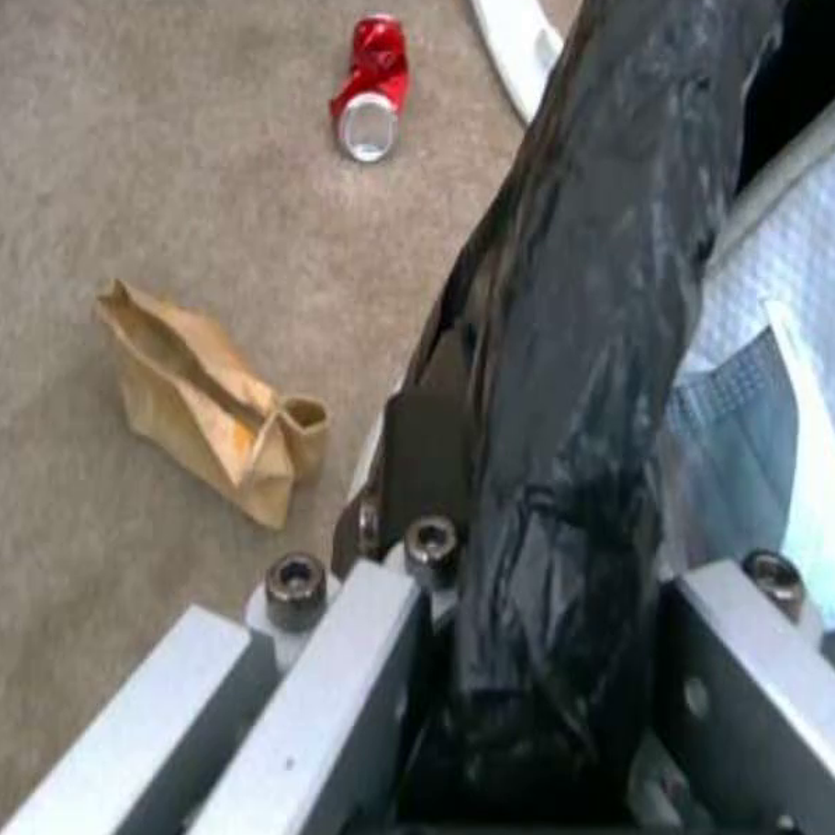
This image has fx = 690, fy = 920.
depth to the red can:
24.1 inches
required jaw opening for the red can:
2.3 inches
